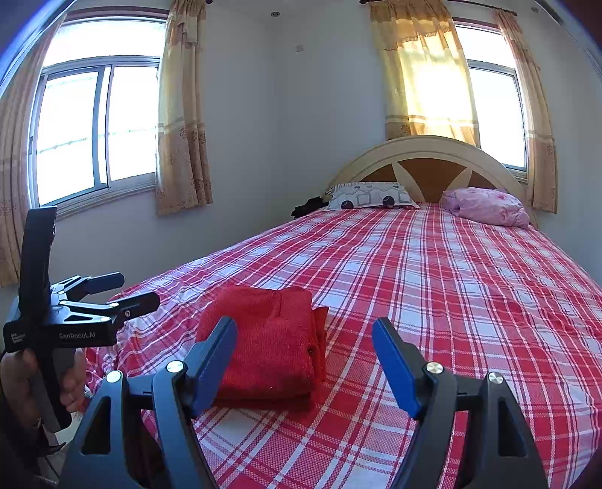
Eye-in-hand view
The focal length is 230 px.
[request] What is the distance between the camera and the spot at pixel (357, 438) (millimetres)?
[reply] I'd estimate 201 millimetres.
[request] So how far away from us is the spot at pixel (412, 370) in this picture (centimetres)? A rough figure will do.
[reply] Approximately 7 centimetres.
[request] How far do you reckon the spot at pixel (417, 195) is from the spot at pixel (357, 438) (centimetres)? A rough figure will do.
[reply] The distance is about 181 centimetres.
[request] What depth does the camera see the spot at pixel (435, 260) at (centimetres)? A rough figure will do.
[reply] Estimated at 63 centimetres.
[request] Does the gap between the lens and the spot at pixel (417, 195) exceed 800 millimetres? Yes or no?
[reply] Yes.
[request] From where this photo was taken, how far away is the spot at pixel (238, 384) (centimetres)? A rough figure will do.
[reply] Maybe 25 centimetres.
